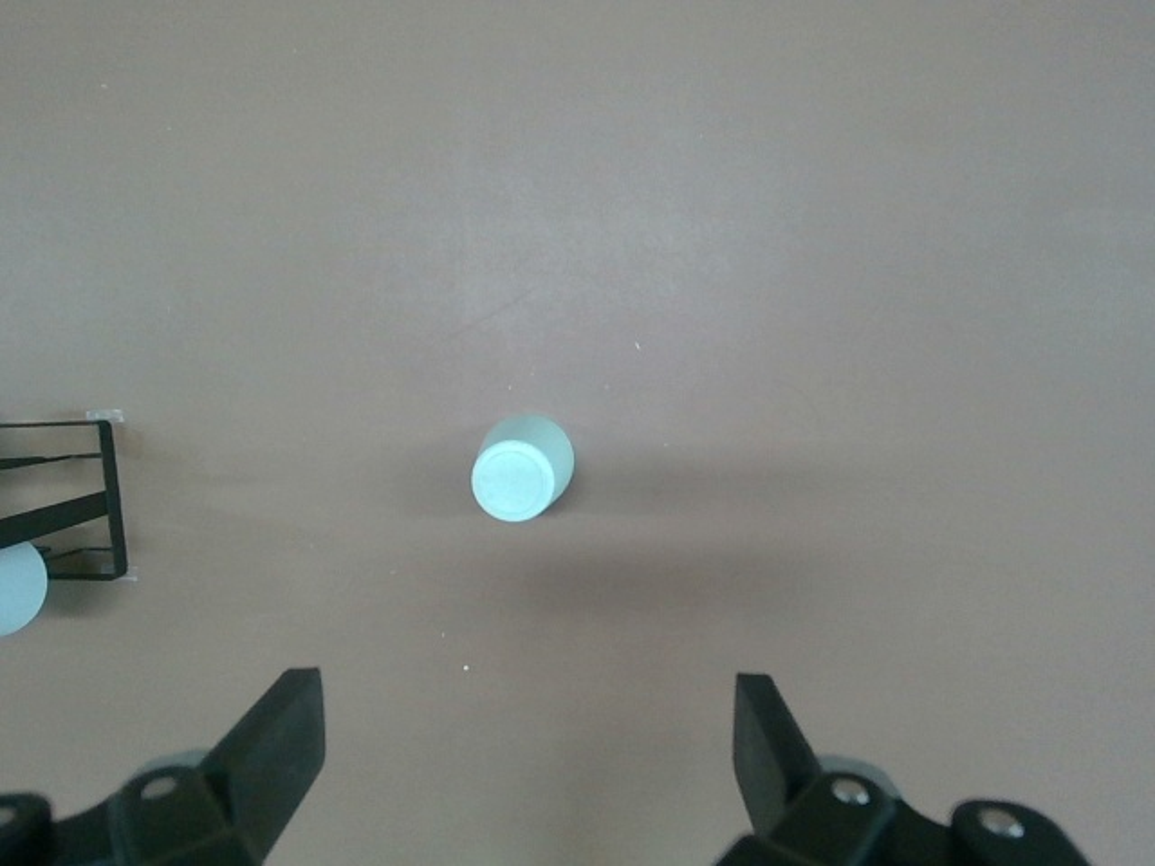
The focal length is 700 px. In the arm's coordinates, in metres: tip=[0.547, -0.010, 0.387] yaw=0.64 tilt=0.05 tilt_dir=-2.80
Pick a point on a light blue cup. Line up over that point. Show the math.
Light blue cup: pixel (524, 469)
Where the gripper would land: (586, 460)
Error right in the image ≈ -0.039 m
Error up in the image ≈ 0.006 m
Image right, in the arm's axes = (cos(yaw), sin(yaw)) = (cos(0.64), sin(0.64)) = (0.802, 0.597)
Image up, in the arm's axes = (-sin(yaw), cos(yaw)) = (-0.597, 0.802)
Move = error right × image right + error up × image up = -0.039 × (0.802, 0.597) + 0.006 × (-0.597, 0.802) = (-0.035, -0.018) m
Target = tip + move = (0.547, -0.010) + (-0.035, -0.018) = (0.512, -0.028) m
Distance to move = √((-0.035)² + (-0.018)²) = 0.039 m
Lined up already (within 0.02 m)? 0.039 ≥ 0.02, so no
